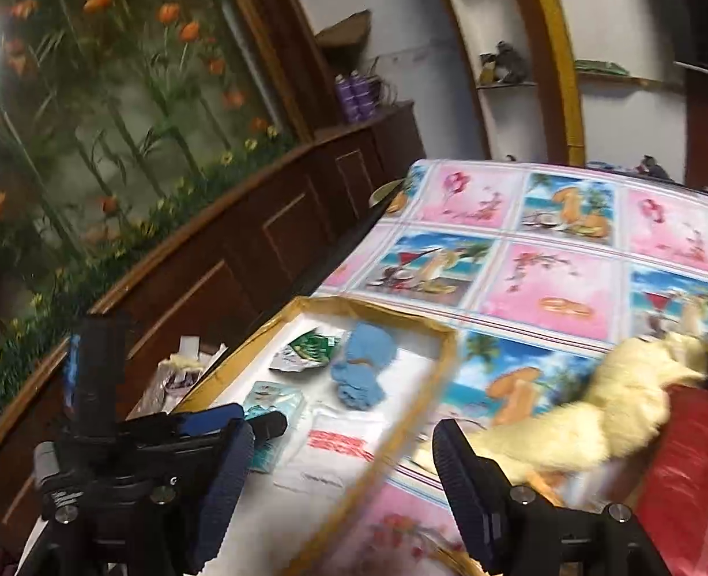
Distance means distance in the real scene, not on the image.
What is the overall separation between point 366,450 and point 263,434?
0.245 feet

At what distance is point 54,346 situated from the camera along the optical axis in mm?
670

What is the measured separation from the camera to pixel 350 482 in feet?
0.716

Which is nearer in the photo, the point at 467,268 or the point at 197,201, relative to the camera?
the point at 467,268

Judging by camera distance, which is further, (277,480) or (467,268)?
(467,268)

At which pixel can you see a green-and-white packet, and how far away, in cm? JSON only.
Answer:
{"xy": [308, 347], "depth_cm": 30.8}

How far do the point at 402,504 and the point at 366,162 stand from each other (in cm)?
136.5

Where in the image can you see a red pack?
(693, 489)

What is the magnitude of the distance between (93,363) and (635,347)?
1.049 feet

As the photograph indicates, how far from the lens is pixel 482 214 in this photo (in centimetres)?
43.4

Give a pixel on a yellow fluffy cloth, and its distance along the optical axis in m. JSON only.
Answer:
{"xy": [606, 414], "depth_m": 0.162}

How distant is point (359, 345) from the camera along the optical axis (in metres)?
0.280

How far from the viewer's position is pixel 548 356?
0.821 ft

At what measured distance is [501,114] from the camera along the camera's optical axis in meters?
1.265

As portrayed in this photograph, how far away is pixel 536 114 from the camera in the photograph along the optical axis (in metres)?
1.183

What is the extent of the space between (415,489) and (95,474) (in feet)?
0.626

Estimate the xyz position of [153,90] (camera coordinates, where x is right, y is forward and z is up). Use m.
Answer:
(-0.600, 0.845, 0.632)

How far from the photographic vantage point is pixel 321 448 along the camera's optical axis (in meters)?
0.248

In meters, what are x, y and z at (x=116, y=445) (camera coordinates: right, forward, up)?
(-0.118, 0.134, -0.074)

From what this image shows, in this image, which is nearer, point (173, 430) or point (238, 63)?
point (173, 430)
